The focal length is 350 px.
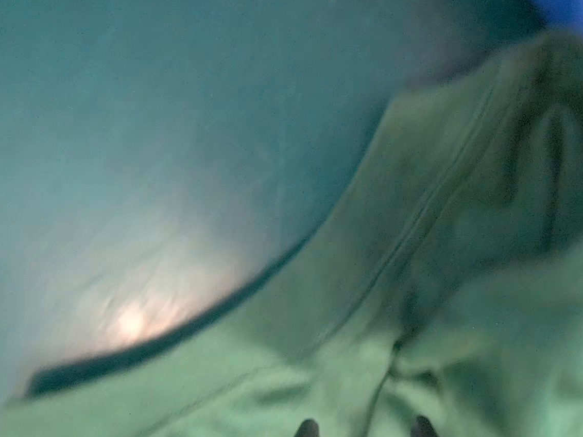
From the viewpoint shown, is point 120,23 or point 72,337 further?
point 72,337

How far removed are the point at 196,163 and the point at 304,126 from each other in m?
0.032

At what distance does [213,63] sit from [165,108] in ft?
0.057

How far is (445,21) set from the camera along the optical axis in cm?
9.0

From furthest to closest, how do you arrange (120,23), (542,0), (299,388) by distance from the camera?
(299,388) → (120,23) → (542,0)

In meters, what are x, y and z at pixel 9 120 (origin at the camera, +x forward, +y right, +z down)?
(0.106, -0.070, -0.024)

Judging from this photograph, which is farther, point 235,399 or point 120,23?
point 235,399

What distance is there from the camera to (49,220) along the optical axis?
0.112m

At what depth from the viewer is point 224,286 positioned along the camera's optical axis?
11.4 cm

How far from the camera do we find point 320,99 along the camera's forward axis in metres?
0.099

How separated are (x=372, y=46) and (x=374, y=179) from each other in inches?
1.40

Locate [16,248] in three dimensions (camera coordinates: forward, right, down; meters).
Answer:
(0.114, -0.073, 0.007)

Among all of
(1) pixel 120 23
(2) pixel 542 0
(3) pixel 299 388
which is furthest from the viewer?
(3) pixel 299 388

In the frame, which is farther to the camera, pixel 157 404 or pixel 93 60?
pixel 157 404

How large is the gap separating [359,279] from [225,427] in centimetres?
6.6

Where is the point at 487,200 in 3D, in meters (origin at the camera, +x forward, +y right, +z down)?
(0.096, 0.060, -0.005)

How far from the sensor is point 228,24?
96 mm

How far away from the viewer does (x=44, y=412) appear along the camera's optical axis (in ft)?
0.416

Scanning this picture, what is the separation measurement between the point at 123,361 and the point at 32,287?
3.2 centimetres

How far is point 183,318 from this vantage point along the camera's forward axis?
117 millimetres

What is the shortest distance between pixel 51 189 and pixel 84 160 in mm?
12

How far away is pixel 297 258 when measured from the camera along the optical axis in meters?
0.110

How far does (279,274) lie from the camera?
4.39 inches
